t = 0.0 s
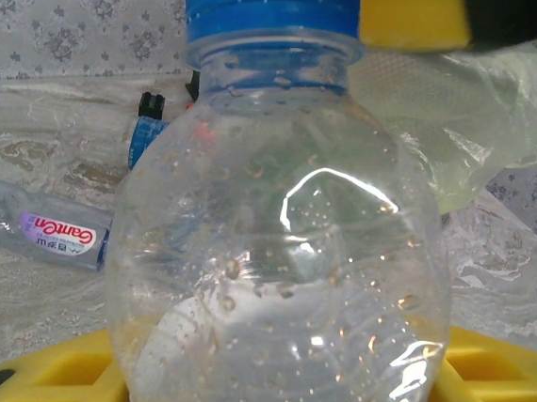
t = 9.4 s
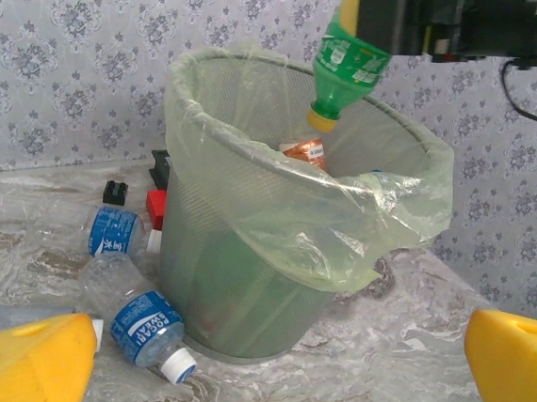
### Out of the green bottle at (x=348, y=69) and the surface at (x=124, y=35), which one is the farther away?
The surface at (x=124, y=35).

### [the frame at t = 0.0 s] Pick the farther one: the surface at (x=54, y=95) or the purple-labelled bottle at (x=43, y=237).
The surface at (x=54, y=95), by depth.

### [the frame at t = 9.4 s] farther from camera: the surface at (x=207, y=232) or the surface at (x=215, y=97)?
That would be the surface at (x=215, y=97).

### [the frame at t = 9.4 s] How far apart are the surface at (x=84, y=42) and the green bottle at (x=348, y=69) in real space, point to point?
They're about 0.422 meters apart.

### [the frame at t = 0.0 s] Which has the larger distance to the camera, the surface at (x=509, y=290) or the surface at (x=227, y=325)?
Farther: the surface at (x=509, y=290)

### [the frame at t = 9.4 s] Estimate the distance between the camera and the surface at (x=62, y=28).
0.505 meters from the camera.

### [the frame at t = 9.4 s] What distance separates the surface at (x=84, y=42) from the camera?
Estimated at 0.531 meters.

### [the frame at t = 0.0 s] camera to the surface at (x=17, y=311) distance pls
It's 0.306 meters away.

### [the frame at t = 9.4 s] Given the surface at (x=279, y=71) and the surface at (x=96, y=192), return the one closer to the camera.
the surface at (x=279, y=71)

